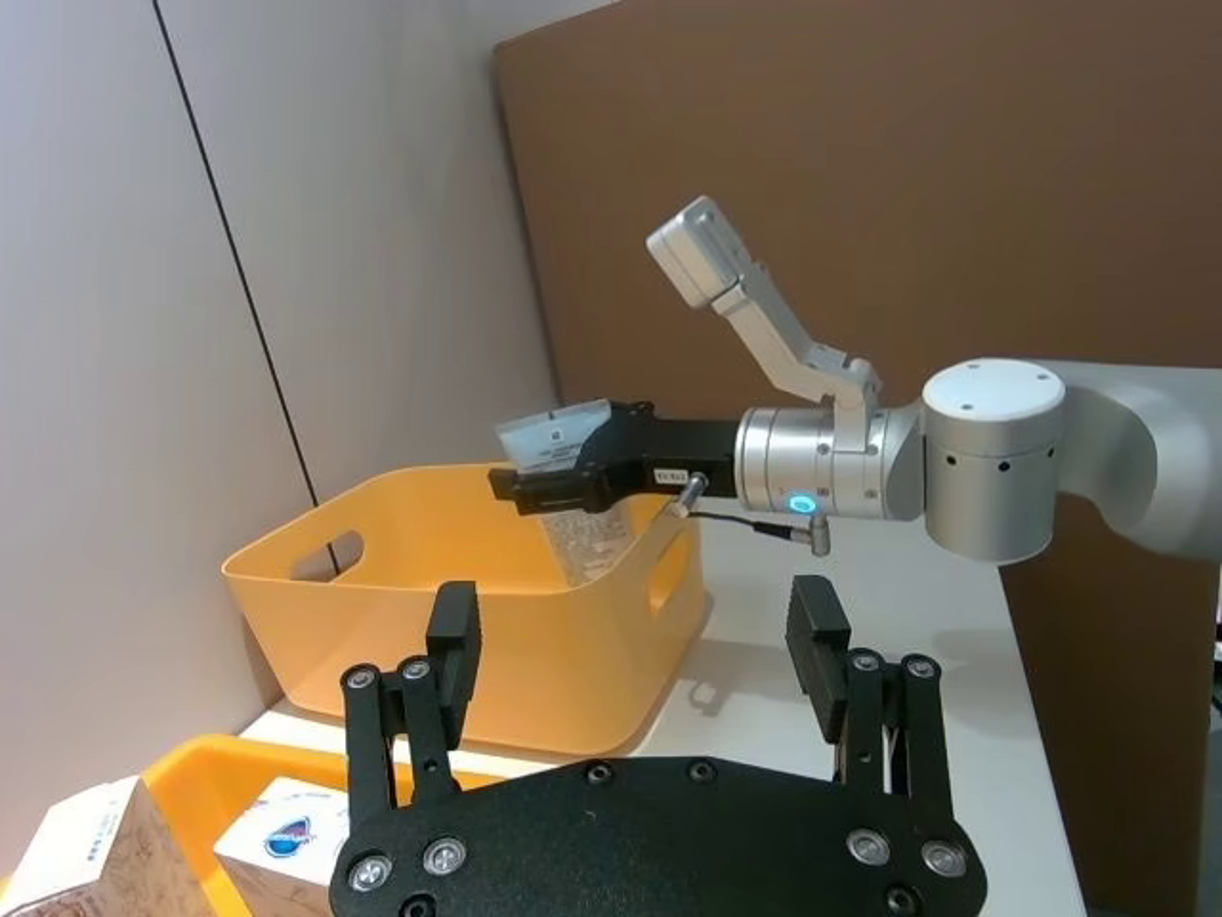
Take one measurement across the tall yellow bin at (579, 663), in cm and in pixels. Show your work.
Physical span ≈ 32.2 cm
Edges: (231, 557), (689, 640)
Span in pixels = √((689 − 231)² + (640 − 557)²) = 465 px
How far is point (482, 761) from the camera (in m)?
0.45
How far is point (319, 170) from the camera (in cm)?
62.6
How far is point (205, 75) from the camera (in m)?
0.52
